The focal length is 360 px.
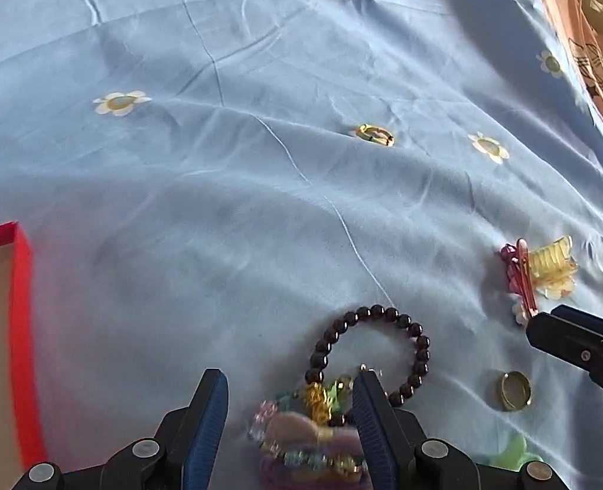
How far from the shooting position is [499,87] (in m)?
0.43

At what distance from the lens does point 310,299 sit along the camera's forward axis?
18.4 centimetres

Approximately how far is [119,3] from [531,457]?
47.9 centimetres

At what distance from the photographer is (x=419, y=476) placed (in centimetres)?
6.7

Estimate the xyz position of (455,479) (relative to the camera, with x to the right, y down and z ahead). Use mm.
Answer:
(33, 48, 60)

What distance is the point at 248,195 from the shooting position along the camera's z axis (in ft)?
0.68

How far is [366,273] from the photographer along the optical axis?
0.20 meters

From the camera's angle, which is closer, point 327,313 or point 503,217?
point 327,313

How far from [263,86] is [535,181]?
0.876 ft

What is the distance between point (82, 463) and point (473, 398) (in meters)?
0.19

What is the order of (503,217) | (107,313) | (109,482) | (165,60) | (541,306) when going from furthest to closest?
(165,60) → (503,217) → (541,306) → (107,313) → (109,482)

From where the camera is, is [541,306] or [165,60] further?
[165,60]

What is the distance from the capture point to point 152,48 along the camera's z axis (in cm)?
28.6

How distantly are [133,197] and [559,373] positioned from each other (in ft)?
0.92

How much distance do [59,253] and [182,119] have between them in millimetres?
130

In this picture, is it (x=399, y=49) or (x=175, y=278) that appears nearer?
(x=175, y=278)

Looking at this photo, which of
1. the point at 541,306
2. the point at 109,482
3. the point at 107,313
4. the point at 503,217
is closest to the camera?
the point at 109,482

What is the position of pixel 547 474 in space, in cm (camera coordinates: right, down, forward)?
(5.8, 5.0, 5.7)

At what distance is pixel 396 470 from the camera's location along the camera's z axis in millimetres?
67

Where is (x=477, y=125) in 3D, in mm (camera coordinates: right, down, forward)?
(192, -136, 353)

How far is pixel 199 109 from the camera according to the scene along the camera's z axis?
0.834 feet

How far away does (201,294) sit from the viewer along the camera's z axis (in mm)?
176

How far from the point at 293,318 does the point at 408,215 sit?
103 millimetres
